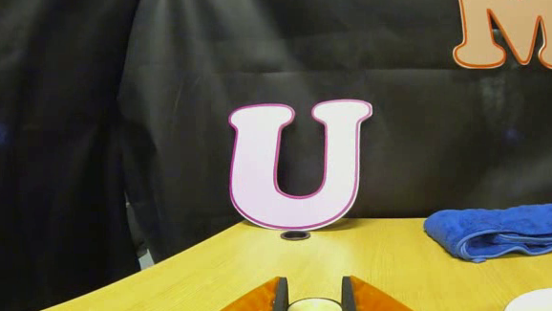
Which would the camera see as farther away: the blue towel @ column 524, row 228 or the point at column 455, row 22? point at column 455, row 22
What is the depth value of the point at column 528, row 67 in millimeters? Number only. 476
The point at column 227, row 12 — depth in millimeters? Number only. 729
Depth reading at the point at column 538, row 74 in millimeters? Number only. 472
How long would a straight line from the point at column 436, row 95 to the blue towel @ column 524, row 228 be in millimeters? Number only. 366
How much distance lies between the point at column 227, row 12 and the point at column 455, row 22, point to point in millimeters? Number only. 568
